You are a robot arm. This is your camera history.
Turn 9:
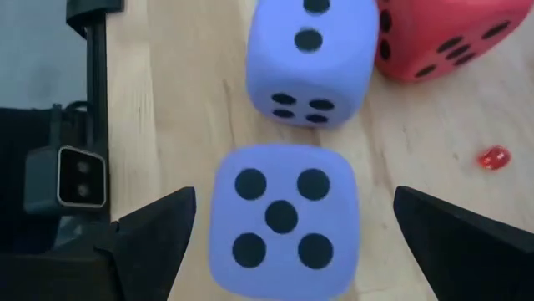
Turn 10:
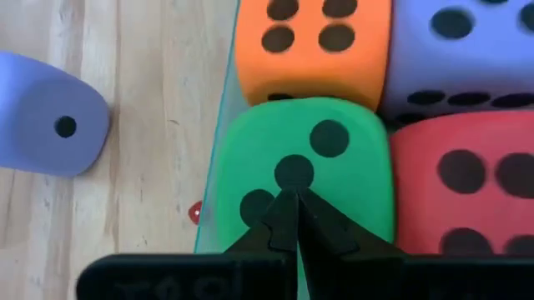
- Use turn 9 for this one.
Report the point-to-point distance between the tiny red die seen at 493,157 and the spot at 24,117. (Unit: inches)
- 14.9 inches.
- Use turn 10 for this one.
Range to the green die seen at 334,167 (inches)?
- 4.4 inches.
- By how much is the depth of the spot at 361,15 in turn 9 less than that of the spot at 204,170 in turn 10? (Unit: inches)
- 1.9 inches.
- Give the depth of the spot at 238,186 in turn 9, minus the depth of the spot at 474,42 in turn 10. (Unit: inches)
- 1.5 inches.
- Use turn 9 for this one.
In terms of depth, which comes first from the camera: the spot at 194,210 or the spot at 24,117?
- The spot at 194,210.
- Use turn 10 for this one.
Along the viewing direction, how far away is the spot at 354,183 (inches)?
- 4.3 inches.
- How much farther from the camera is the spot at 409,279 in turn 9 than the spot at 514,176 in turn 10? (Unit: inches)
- 3.6 inches.
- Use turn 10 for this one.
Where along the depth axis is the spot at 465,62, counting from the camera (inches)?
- 4.1 inches.
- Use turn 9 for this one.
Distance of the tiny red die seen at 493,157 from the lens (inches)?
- 7.9 inches.
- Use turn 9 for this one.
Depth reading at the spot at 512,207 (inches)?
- 7.7 inches.
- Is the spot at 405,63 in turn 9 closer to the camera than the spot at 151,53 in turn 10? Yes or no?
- Yes.
